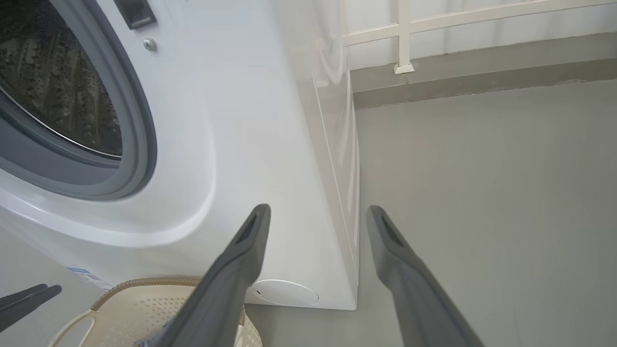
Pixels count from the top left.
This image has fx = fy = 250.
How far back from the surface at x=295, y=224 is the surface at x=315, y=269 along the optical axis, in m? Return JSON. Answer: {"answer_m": 0.055}
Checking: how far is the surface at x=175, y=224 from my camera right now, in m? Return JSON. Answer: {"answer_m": 0.302}
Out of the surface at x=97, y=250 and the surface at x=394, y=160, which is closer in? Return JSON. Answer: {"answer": "surface at x=97, y=250"}
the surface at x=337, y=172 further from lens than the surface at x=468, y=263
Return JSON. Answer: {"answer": false}
